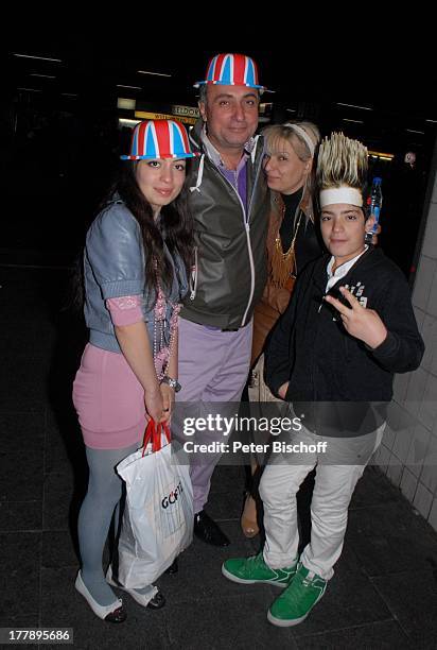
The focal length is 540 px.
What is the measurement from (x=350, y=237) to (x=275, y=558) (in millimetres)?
1430

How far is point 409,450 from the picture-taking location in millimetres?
3227

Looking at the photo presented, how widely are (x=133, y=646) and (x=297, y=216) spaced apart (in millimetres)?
1931

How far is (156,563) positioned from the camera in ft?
6.97

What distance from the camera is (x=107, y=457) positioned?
2.03m

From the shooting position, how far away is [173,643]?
7.08ft

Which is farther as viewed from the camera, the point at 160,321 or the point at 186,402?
the point at 186,402

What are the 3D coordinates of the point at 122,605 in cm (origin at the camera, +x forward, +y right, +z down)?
(226, -40, 117)

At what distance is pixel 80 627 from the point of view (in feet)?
7.14

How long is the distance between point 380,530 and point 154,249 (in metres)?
2.07

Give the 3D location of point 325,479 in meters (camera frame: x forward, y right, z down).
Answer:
(2.17, 0.43, 0.62)

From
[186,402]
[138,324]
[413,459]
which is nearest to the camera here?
[138,324]

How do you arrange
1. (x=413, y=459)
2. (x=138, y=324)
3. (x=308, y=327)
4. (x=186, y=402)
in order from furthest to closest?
(x=413, y=459) → (x=186, y=402) → (x=308, y=327) → (x=138, y=324)

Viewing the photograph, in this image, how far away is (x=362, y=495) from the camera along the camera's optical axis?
3248 millimetres

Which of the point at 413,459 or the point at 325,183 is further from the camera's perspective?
the point at 413,459

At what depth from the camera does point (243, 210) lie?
7.89ft

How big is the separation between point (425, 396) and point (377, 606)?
3.89 ft

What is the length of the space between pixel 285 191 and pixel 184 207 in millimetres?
619

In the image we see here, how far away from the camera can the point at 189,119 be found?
15.8 metres

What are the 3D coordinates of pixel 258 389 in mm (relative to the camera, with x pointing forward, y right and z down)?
(2748, 201, 325)

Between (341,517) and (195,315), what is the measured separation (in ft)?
3.47

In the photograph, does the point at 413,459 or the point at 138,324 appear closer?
the point at 138,324

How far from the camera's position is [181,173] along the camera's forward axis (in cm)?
199
